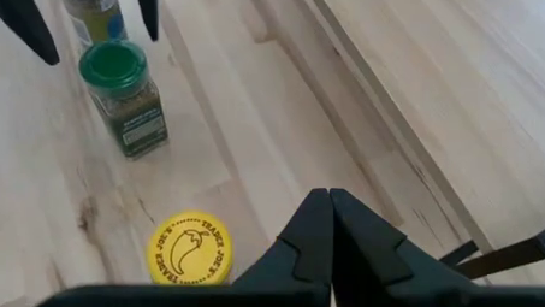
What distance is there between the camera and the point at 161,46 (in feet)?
1.392

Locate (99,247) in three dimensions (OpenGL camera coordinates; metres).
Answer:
(-0.140, -0.076, -0.327)

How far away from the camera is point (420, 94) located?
24.9 cm

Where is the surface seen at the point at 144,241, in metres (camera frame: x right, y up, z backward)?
(-0.106, -0.073, -0.334)

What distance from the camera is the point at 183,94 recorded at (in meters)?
0.401

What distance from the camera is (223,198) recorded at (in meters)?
0.359

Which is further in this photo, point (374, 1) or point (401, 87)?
point (374, 1)

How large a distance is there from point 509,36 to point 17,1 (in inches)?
13.34

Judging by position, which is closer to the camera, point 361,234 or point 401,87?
point 361,234

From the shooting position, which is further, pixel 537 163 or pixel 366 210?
pixel 537 163

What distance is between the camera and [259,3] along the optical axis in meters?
0.473

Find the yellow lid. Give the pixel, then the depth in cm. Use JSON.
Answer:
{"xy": [193, 247], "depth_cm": 22.6}

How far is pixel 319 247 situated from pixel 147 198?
11.98 inches

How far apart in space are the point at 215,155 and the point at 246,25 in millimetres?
172

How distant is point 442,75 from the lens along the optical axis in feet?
0.848

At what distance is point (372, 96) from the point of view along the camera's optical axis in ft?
1.422

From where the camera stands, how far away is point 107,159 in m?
0.361

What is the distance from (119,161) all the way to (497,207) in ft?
0.998
